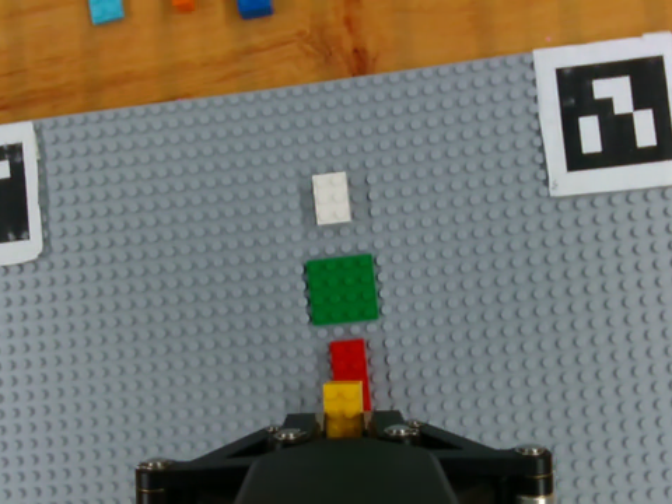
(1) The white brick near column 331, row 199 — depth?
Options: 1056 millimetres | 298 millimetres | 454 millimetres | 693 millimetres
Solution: 298 millimetres
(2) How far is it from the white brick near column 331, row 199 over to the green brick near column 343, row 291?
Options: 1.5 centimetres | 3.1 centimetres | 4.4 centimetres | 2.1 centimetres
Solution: 4.4 centimetres
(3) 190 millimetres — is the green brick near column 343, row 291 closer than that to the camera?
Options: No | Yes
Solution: No
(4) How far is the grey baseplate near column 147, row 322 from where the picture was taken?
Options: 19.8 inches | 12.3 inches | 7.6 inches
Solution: 12.3 inches
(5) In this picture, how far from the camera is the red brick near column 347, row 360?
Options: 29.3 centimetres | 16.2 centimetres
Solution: 29.3 centimetres
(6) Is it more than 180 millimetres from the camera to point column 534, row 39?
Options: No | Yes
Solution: Yes
